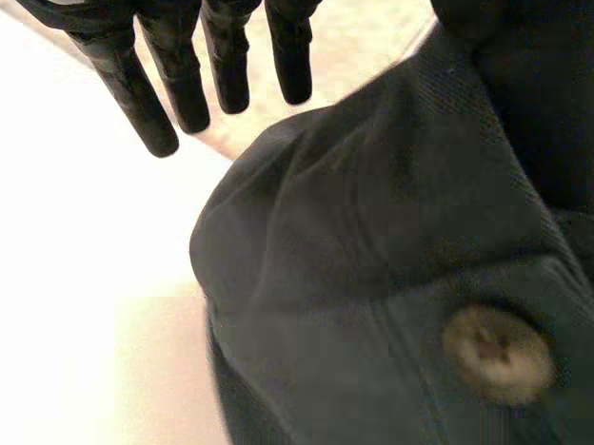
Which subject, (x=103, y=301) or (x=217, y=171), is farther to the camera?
(x=217, y=171)

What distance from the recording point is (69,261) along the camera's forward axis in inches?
14.62

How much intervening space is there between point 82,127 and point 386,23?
1.304ft

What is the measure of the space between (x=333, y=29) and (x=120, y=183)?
0.327 metres

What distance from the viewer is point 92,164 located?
1.373 feet

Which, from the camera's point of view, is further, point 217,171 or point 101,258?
point 217,171

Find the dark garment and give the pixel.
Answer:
(392,240)

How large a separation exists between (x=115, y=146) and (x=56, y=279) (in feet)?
0.547

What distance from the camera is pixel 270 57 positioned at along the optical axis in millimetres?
485

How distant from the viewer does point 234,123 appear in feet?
1.696

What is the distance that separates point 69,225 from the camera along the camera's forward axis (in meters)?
0.383

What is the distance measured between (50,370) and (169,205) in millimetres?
209

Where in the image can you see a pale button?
(497,354)

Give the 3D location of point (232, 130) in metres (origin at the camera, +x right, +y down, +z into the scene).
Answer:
(-0.090, -0.128, 0.521)

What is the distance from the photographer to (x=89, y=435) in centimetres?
33.7

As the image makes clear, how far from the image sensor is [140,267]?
0.414 m

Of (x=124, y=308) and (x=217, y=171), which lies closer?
(x=124, y=308)

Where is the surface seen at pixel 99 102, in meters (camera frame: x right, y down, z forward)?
(-0.237, -0.145, 0.446)

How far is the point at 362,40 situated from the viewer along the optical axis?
1.610ft
